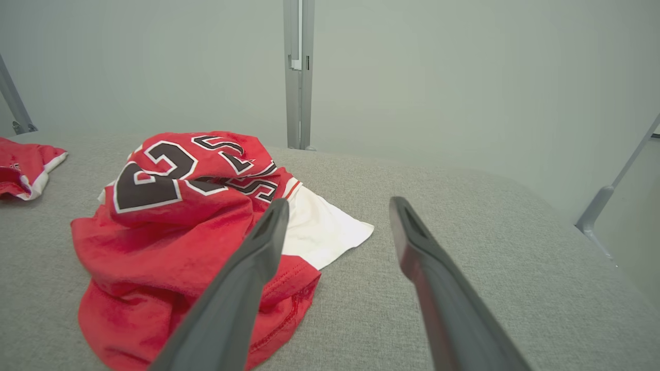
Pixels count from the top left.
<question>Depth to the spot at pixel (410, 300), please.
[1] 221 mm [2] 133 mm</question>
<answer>1</answer>
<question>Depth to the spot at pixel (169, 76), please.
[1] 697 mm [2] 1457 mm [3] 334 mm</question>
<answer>1</answer>
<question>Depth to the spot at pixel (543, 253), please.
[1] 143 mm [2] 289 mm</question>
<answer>2</answer>
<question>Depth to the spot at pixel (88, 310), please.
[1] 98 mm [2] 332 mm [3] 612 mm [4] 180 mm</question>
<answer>4</answer>
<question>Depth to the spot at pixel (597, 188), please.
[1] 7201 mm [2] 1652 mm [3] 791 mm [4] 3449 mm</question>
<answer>3</answer>
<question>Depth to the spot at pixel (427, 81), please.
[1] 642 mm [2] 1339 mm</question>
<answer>1</answer>
